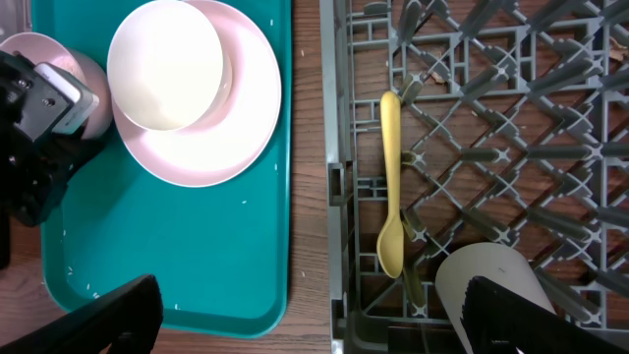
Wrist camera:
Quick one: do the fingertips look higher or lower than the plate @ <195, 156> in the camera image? lower
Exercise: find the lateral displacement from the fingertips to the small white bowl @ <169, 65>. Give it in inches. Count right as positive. -6.0
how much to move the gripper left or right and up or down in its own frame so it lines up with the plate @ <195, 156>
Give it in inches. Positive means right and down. -5.0, +2.1
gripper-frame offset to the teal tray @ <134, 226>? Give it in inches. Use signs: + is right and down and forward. -8.1, +5.3, +9.2
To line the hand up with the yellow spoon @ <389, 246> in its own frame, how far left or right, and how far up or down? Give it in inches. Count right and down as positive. +2.5, +3.5
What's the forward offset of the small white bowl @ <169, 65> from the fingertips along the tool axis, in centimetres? 28.3
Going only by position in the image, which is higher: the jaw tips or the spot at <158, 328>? the jaw tips
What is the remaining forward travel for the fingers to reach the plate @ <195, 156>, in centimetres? 24.6
